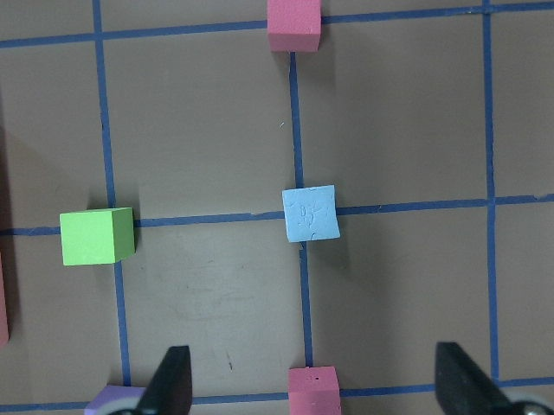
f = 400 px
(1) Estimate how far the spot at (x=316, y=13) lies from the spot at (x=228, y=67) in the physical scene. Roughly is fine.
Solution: 0.13m
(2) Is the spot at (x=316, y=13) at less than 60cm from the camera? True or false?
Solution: true
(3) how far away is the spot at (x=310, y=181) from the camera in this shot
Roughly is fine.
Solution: 0.51m
